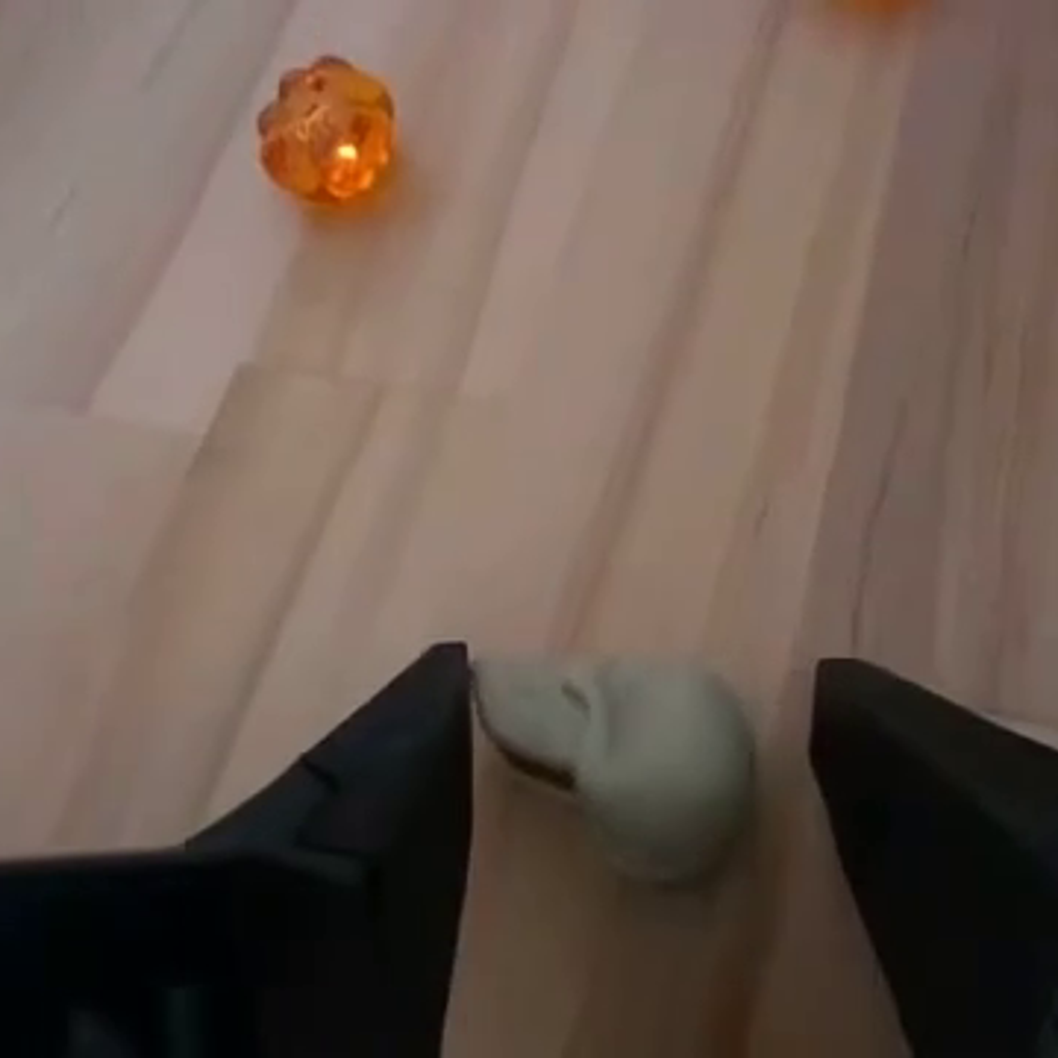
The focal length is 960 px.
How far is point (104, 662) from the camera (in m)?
0.131
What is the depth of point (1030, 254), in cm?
13.0
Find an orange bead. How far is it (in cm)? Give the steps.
Pixel: (330, 130)
Opposite edges: (260, 129), (395, 129)
Size in the image = 395 − 260 = 135 px
Real size ≈ 2.2 cm
Depth = focal length × real size ÷ size in the image = 960 × 2.2 ÷ 135 = 15.6 cm
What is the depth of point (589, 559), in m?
0.124
